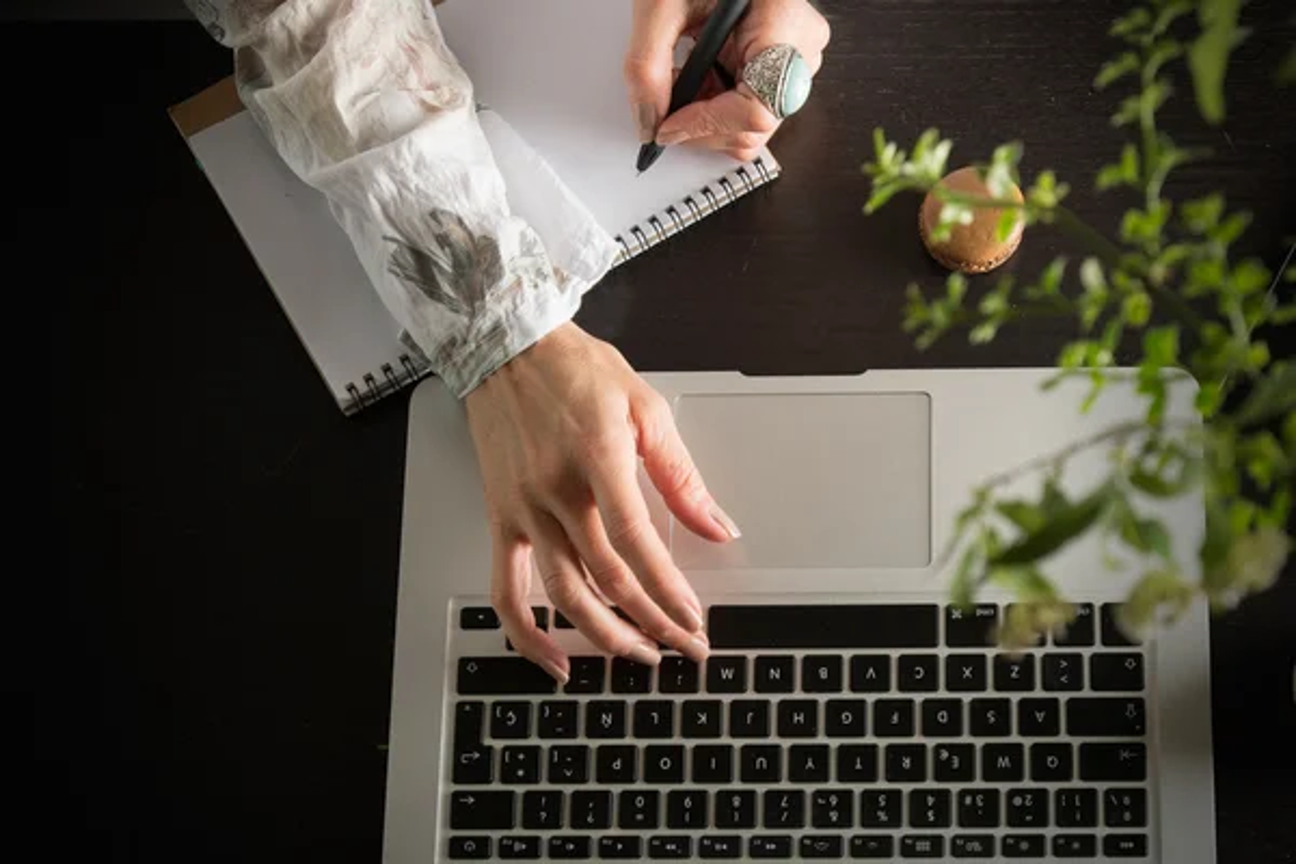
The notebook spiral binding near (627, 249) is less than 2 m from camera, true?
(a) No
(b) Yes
(b) Yes
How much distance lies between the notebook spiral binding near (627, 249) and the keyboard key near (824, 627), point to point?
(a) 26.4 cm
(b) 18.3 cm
(b) 18.3 cm
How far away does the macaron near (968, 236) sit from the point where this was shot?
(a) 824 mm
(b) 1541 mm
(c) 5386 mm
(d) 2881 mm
(a) 824 mm
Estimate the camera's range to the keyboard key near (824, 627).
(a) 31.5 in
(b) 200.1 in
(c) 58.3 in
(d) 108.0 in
(a) 31.5 in
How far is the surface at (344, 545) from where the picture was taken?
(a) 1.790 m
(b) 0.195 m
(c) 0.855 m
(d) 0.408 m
(c) 0.855 m
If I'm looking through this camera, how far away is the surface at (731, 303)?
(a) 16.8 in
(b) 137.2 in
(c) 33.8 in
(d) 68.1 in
(c) 33.8 in
